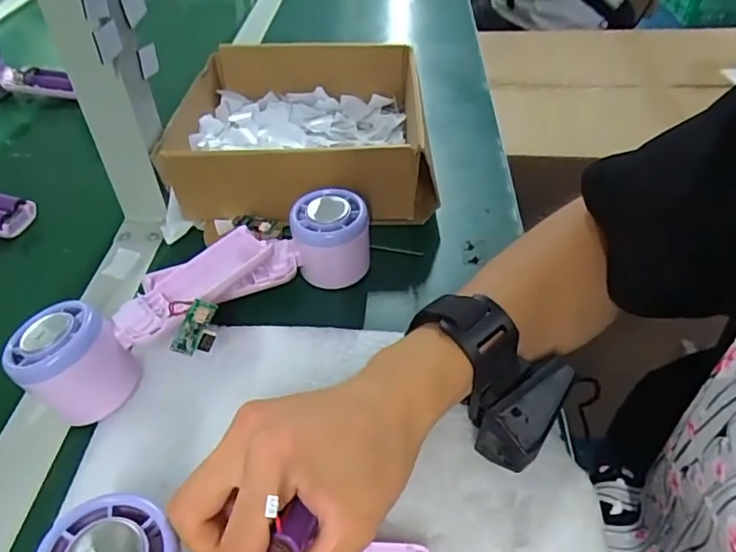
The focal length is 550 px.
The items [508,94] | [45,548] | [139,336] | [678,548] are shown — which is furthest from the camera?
[508,94]

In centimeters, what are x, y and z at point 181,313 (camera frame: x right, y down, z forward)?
(-11.4, 2.3, 32.8)

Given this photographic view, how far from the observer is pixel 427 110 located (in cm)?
61.2

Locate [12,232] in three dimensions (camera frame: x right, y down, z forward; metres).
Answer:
(-0.308, -0.038, 0.462)

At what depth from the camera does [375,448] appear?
0.244m

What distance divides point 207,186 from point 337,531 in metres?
0.297

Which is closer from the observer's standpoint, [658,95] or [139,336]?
[139,336]

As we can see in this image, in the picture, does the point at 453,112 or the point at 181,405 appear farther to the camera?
the point at 453,112

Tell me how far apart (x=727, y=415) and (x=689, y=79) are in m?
0.755

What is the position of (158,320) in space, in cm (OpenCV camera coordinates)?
(-12.9, 2.8, 33.1)

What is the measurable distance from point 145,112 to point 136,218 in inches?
3.73

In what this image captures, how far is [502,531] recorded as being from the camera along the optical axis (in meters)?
0.276

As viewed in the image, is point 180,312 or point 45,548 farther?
point 180,312

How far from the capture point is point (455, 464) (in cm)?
30.3

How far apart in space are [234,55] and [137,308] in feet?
1.060

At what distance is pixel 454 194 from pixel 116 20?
295 mm

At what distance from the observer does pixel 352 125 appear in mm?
556

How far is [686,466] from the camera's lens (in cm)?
25.5

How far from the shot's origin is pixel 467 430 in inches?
12.44

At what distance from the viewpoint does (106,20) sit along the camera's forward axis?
0.360 m

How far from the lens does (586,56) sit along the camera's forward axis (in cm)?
86.4

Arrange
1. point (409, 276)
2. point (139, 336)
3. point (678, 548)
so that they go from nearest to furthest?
1. point (678, 548)
2. point (139, 336)
3. point (409, 276)

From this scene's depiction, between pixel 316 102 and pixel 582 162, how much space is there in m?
0.326
